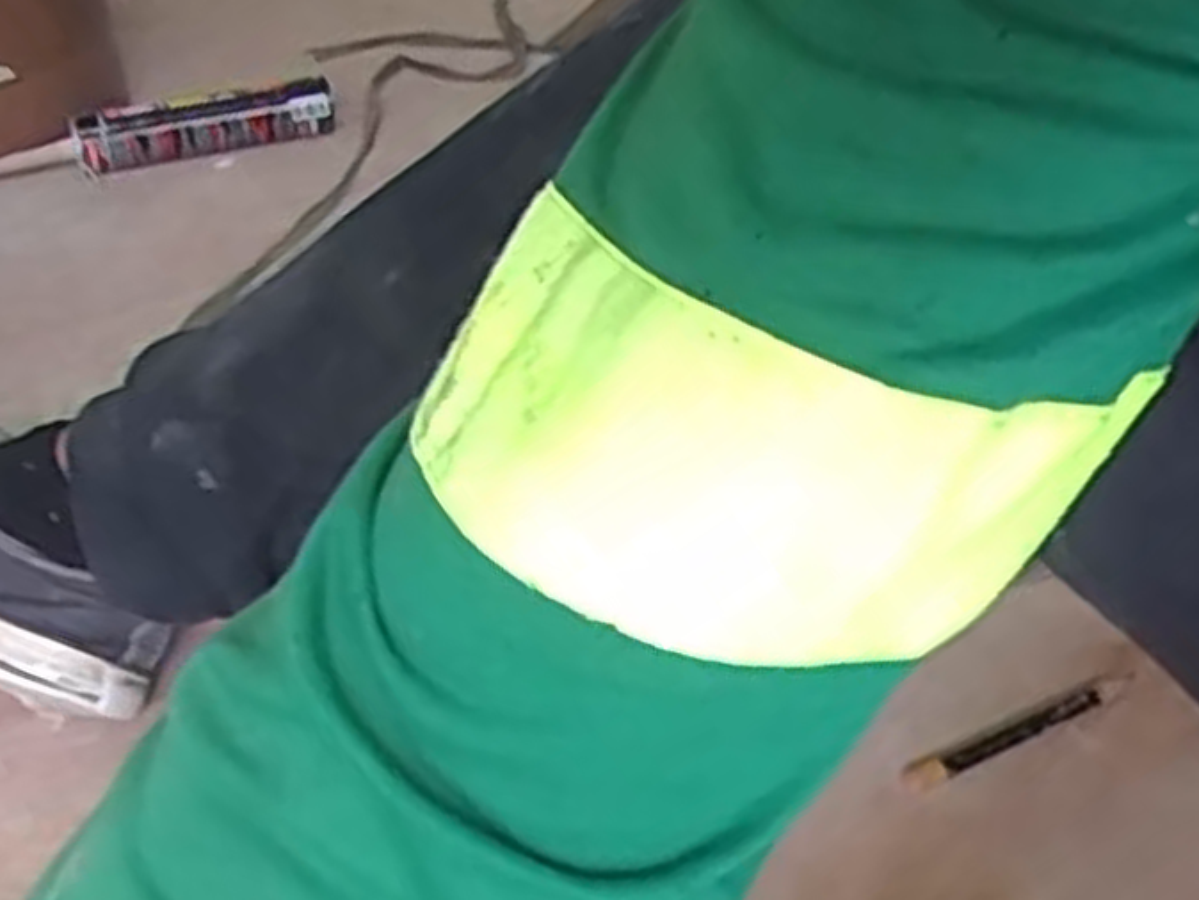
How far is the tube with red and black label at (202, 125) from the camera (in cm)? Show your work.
Endpoints: (73, 146), (333, 100)
Real span: about 22.4 cm
Apparent span = sqrt((333 - 73)^2 + (146 - 100)^2) = 264 px
Focal length: about 1370 px
Depth = focal length * real span / apparent span = 1370 * 22.4 / 264 = 116.2 cm
